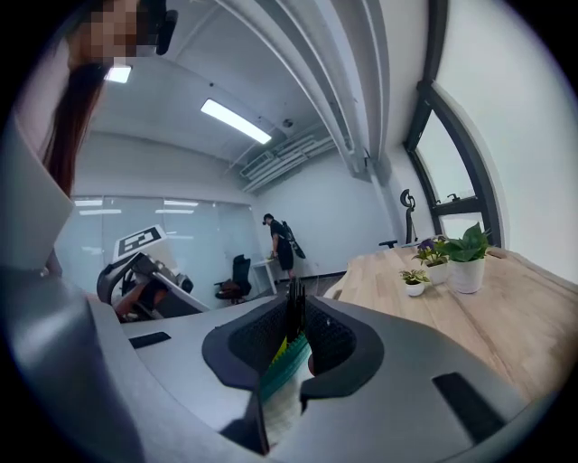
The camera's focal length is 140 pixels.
Operator: Is the distance from the camera to the point at [209, 174] greater than the distance to the point at [383, 143]?
Robot: Yes.
Operator: quick q: the point at [361, 209] farther from cam than the point at [293, 234]?
Robot: No.
Operator: How big is the depth gap between the point at [312, 199] and the point at [259, 115]? (Unit: m)
Robot: ~1.03 m.
Operator: What's the depth of the point at [349, 165] in this frame? (Unit: m)
Robot: ~2.20 m.
Operator: Estimate the true distance between the point at [209, 174] and the point at [259, 115]. (Unit: m)
Robot: ~1.75 m.
